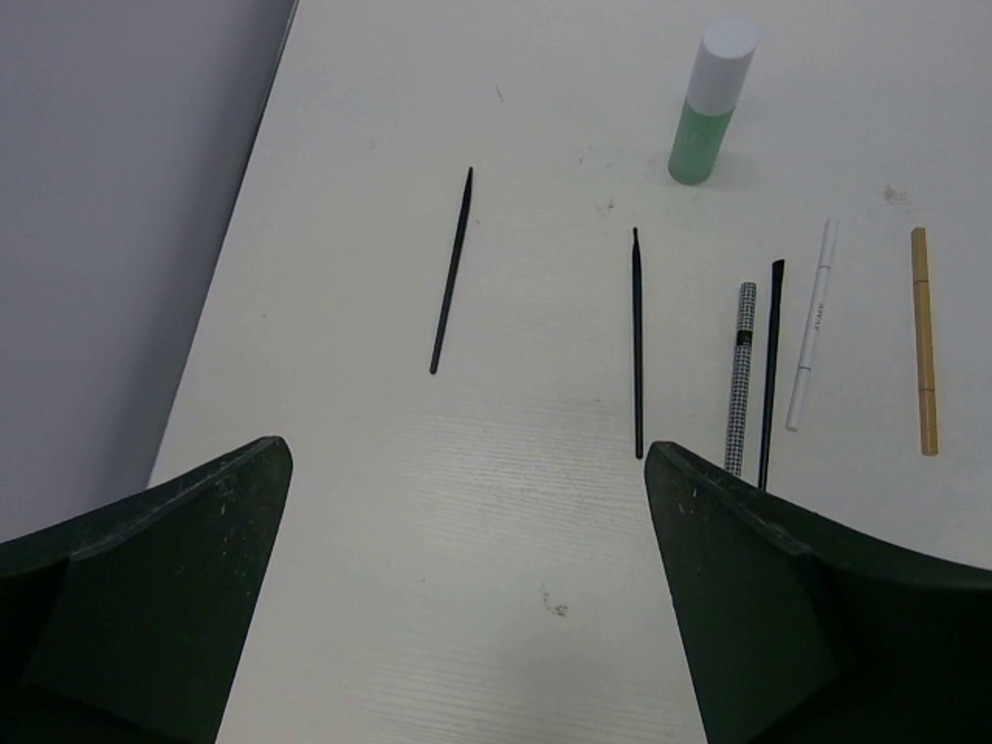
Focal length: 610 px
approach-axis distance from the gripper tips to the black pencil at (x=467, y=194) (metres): 0.307
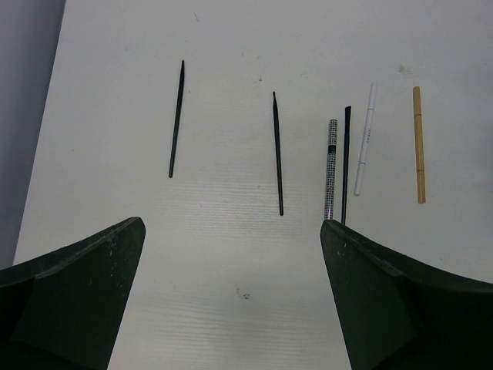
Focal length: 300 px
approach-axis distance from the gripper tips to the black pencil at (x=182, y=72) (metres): 0.293
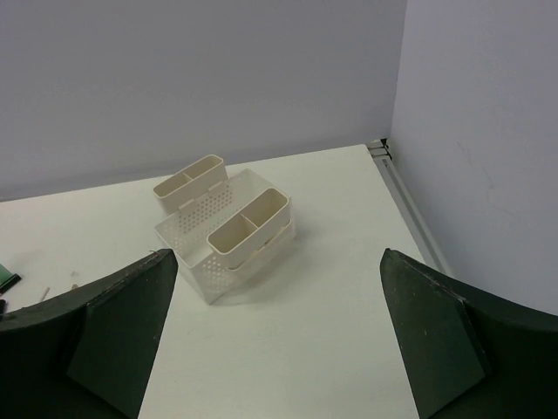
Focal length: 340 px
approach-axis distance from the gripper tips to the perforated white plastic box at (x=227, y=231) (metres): 0.212
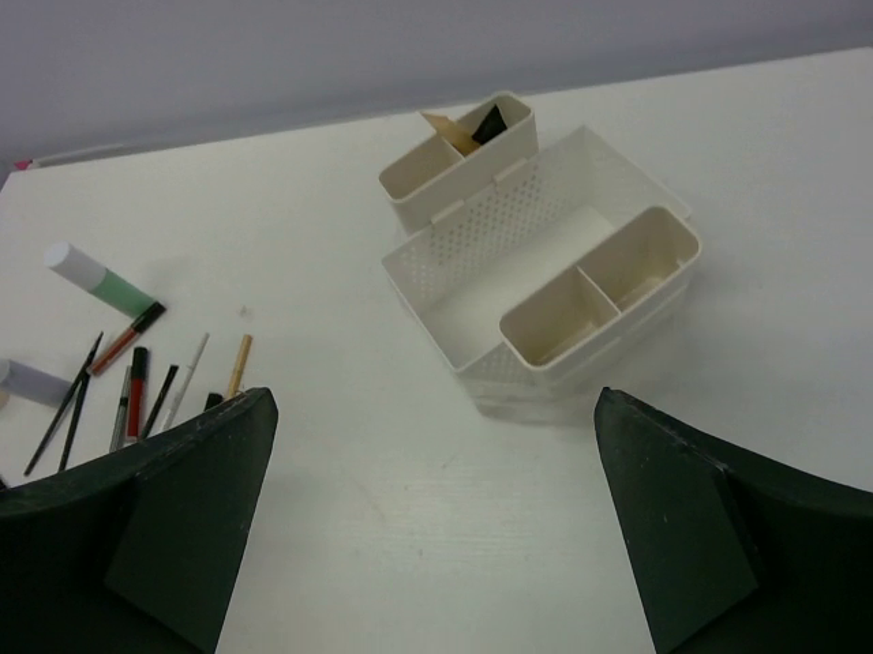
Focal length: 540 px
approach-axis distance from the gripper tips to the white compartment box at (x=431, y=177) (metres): 0.290
